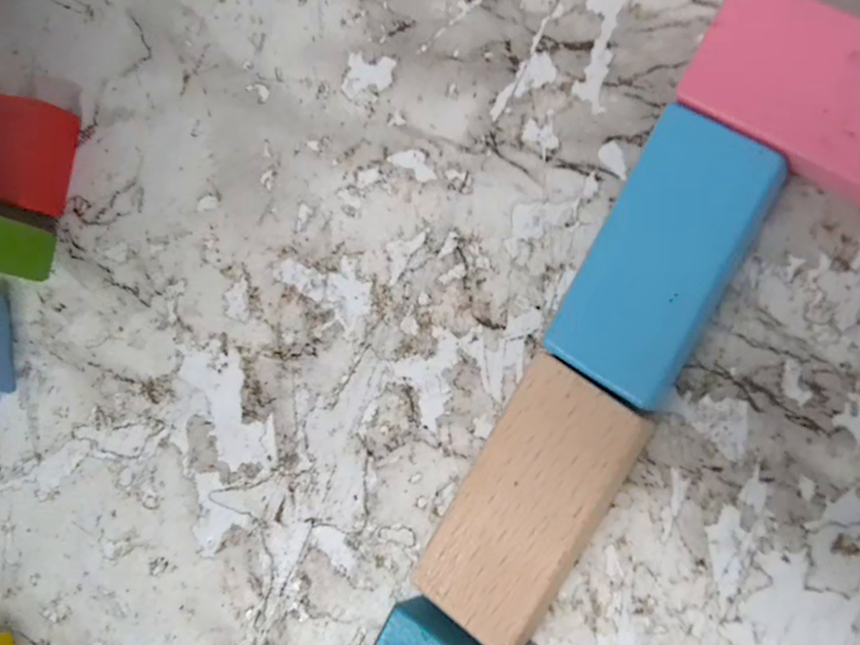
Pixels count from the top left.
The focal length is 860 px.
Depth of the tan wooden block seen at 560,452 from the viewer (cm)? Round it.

19 centimeters.

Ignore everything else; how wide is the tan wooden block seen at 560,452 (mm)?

30 millimeters.

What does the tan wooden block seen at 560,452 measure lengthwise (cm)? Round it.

6 centimeters.

